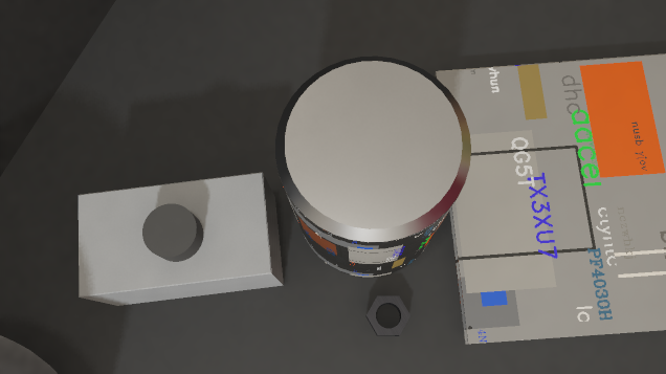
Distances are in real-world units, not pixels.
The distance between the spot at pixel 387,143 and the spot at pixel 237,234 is 9cm.
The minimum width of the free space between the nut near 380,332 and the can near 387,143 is 1cm.
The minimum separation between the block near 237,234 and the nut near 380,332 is 5cm.
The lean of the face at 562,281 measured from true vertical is 90°.
